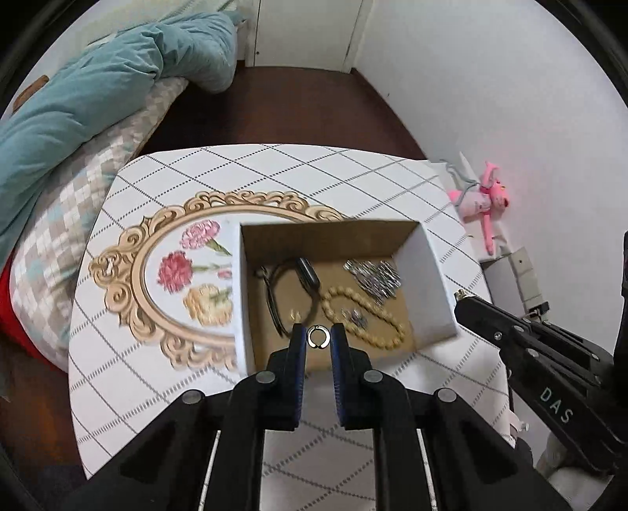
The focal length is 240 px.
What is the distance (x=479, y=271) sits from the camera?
0.308m

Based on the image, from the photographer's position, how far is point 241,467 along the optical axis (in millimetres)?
42

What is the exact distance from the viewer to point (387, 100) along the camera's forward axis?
1.299 m

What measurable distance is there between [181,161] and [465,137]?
1.020 metres

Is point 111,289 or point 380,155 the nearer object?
point 111,289

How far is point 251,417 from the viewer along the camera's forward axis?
2.39 inches

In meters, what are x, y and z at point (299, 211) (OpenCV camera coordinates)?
(-0.021, -0.068, 0.292)

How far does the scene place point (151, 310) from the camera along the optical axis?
20.7 cm

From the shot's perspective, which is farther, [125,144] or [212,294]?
[125,144]

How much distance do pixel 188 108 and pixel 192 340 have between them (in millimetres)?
1487

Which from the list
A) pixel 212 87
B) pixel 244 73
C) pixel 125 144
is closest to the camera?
pixel 125 144

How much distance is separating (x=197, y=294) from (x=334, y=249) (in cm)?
15.0

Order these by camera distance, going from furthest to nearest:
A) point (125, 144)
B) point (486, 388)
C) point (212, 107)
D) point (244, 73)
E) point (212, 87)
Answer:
point (244, 73) → point (212, 107) → point (212, 87) → point (125, 144) → point (486, 388)

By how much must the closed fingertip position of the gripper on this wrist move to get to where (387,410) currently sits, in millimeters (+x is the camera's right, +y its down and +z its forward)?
(22, 10, -67)

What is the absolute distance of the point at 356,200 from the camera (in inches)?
12.57

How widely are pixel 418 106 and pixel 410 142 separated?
8.89 inches

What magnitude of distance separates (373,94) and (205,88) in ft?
4.110

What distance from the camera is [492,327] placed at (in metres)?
0.112

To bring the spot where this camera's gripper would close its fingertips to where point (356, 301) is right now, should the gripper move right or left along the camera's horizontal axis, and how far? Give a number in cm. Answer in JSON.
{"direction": "right", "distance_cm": 4.2}

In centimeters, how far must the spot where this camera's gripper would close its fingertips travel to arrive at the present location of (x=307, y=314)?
10.7

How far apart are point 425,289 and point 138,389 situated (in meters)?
0.311

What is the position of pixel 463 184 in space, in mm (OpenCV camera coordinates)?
(536, -299, 725)

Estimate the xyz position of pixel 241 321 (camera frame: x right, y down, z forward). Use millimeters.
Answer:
(-50, 37, 154)

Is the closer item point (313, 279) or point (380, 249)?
point (313, 279)

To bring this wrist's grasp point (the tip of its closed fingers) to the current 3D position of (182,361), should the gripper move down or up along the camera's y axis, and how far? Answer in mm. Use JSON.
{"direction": "down", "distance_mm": 56}

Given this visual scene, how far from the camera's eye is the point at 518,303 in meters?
0.619

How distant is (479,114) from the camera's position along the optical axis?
0.641 m
